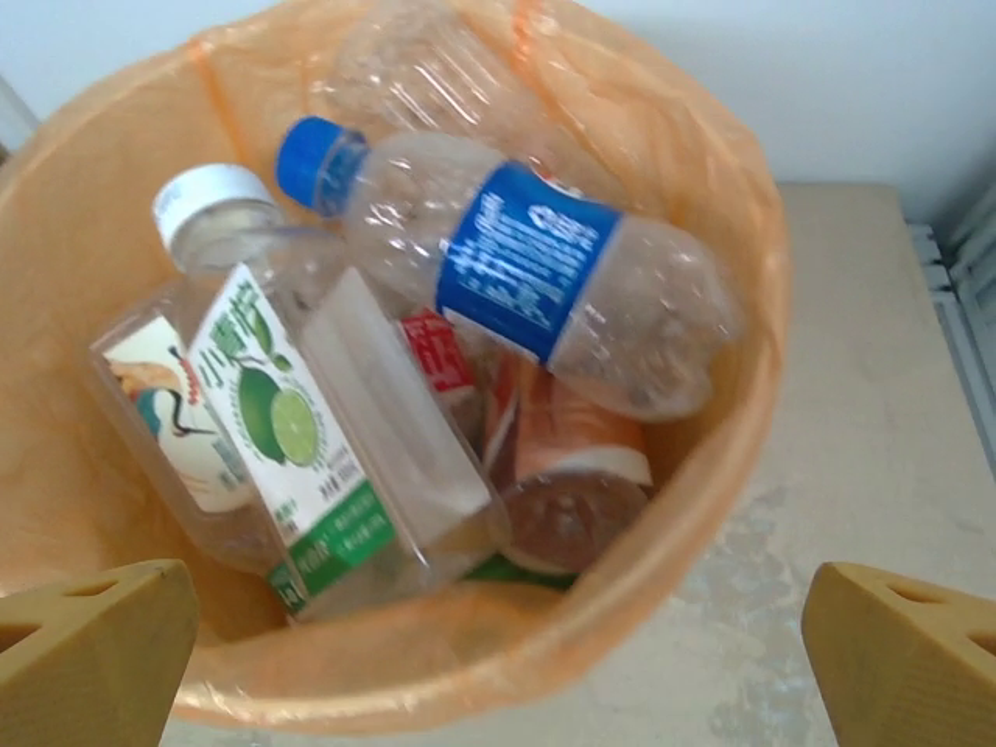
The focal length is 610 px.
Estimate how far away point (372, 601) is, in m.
0.175
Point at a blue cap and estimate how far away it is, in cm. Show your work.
Location: (313, 136)
Opposite edges: (290, 196), (325, 120)
Apparent size = sqrt((325 - 290)^2 + (196 - 120)^2) = 84 px
True size: about 2.8 cm
Distance from the camera = focal length * true size / apparent size = 610 * 2.8 / 84 = 20.3 cm
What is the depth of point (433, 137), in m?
0.195
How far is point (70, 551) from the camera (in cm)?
19.1
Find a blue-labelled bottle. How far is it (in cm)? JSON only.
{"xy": [610, 296], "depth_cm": 17.5}
